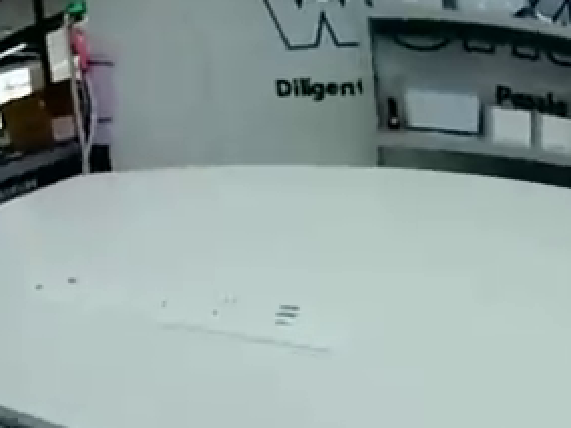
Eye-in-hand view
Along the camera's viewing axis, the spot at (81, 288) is 340 mm out.
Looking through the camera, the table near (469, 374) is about 220 mm away.
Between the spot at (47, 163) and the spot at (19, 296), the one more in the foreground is the spot at (19, 296).
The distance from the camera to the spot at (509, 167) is 2214 mm.
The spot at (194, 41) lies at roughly 2400 mm from the camera.
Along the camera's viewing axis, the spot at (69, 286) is 348 mm out.
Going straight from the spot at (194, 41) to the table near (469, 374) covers 2536 mm.
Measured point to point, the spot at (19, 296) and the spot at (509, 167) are 2470 mm apart.
